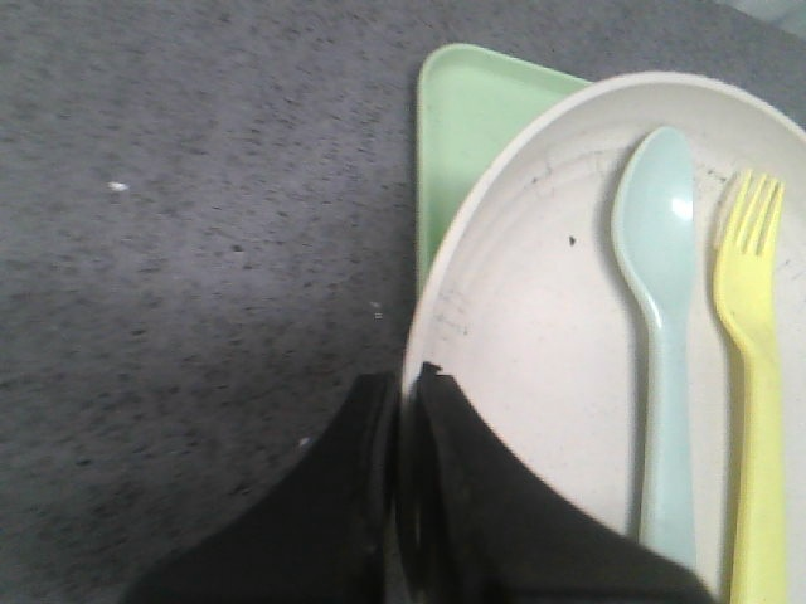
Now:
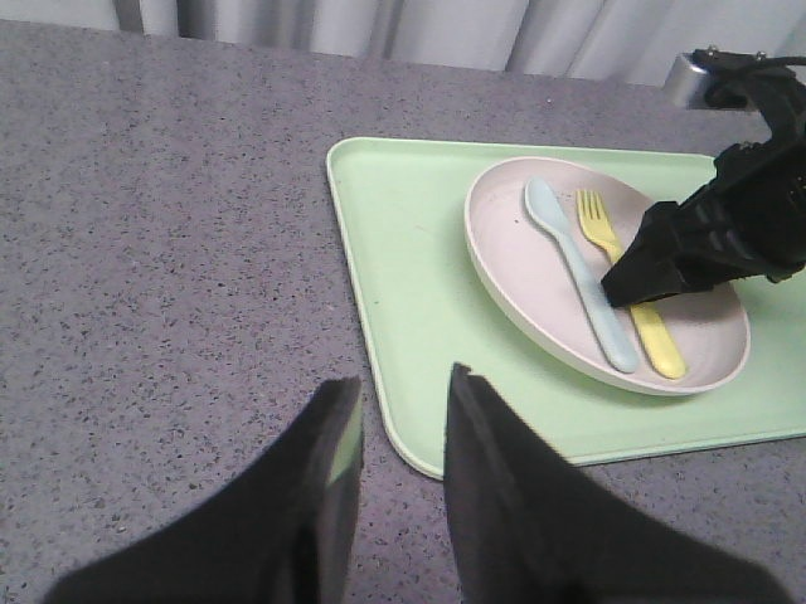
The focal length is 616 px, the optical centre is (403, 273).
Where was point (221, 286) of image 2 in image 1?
[238, 248]
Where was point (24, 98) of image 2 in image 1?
out of view
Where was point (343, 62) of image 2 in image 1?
out of view
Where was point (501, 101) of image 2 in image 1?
[654, 24]
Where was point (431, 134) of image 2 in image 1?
[558, 55]
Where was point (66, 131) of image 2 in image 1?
out of view
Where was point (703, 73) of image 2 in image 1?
out of view
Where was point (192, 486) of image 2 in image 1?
hidden
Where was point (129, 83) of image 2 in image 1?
out of view
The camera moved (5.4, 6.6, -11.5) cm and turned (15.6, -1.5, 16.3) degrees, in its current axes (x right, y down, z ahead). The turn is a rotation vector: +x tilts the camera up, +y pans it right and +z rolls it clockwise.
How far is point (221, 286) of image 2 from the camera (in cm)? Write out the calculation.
In image 1: (238, 248)
Lens distortion: small
Without the rotation = (238, 248) rotated by (-15.6, 1.5, -16.3) degrees = (273, 463)
Shift in y = 463 - 286 = 177 px
Pixels from centre = 463 - 273 = 190 px
Depth = (focal length · move down - pixels from centre · move ahead) / shift = (616 · 6.6 - 190 · (-11.5)) / 177 = (4065.6 - (-2185)) / 177 = 6250.6 / 177 = 35.3 cm
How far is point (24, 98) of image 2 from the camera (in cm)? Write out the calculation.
In image 1: out of view, so can't triangulate
Depth ≈ 42.2 cm
